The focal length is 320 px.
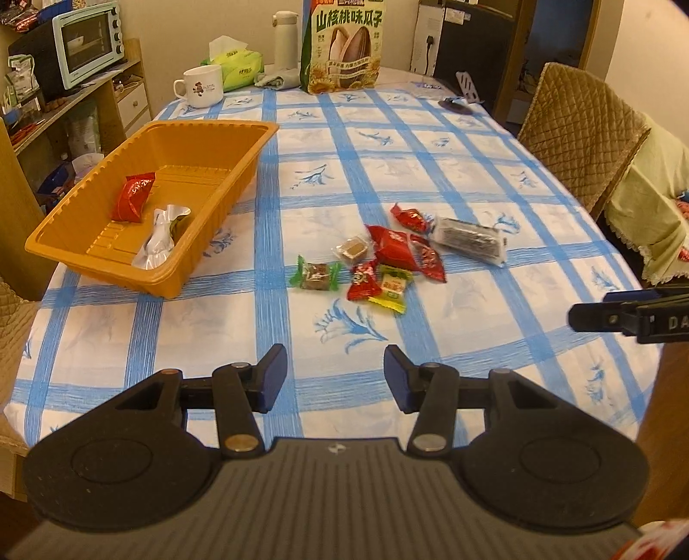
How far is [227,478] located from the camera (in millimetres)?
48

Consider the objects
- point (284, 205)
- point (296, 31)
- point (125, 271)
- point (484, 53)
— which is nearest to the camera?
point (125, 271)

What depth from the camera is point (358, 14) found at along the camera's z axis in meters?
0.517

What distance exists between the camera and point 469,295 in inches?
11.41

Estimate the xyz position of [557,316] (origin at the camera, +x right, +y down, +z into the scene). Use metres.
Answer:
(0.232, 0.047, 0.277)

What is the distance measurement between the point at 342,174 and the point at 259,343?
256 millimetres

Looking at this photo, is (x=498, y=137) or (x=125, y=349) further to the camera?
(x=498, y=137)

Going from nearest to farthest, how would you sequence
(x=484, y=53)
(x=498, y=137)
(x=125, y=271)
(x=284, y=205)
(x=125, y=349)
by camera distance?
(x=125, y=271), (x=125, y=349), (x=284, y=205), (x=498, y=137), (x=484, y=53)

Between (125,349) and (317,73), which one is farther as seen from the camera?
(317,73)

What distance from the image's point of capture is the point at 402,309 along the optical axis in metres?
0.268

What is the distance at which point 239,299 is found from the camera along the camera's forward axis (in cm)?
27.1

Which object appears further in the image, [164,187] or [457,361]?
[164,187]

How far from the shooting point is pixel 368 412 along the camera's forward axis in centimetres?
21.4

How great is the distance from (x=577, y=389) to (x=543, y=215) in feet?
0.880

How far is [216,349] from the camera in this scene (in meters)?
0.238

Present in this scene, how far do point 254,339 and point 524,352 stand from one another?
0.777 feet

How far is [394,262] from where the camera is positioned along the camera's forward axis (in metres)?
0.286

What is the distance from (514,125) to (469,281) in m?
3.295

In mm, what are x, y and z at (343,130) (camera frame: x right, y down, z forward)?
(13, -239, 505)

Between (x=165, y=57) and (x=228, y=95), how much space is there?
0.835 metres

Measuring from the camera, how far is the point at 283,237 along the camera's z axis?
324 mm

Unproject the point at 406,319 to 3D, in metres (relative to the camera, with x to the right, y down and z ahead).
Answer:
(0.061, 0.040, 0.268)

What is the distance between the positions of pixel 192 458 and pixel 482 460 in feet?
0.188
